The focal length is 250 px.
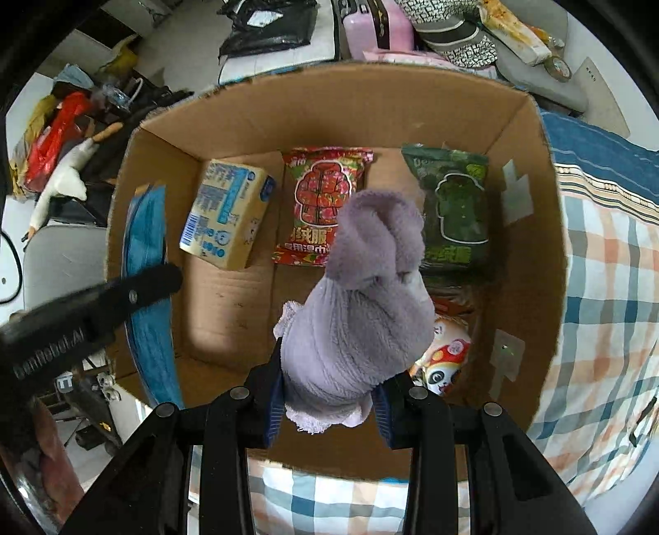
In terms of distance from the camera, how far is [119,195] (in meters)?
0.17

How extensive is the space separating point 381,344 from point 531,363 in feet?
0.41

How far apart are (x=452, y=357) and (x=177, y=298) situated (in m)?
0.29

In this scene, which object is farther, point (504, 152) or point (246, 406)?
point (504, 152)

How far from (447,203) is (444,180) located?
21 mm

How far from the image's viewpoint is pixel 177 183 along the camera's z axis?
0.790 feet

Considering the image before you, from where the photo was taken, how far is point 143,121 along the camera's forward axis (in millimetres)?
162

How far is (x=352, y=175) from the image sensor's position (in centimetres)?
20.1

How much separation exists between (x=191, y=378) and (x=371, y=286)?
23.2cm

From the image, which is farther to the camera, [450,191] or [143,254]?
[450,191]

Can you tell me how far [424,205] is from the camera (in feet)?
0.62

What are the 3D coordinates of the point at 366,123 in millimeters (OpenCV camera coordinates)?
(34, -132, 184)

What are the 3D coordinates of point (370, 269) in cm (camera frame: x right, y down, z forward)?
(1.2, -0.3, 6.7)

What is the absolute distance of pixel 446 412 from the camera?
0.07m

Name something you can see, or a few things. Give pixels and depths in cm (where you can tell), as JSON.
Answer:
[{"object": "panda packet", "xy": [445, 358], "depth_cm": 16.2}, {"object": "red packet", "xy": [323, 206], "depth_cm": 20.8}, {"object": "plaid blanket", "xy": [606, 288]}, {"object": "yellow-blue pack", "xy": [227, 218], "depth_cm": 20.3}, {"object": "green packet", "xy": [453, 202], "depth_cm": 16.1}, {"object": "rolled purple fleece cloth", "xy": [363, 305], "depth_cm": 7.3}]

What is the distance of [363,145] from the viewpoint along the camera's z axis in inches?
8.62

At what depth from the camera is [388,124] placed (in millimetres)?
181

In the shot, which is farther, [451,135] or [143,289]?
[451,135]
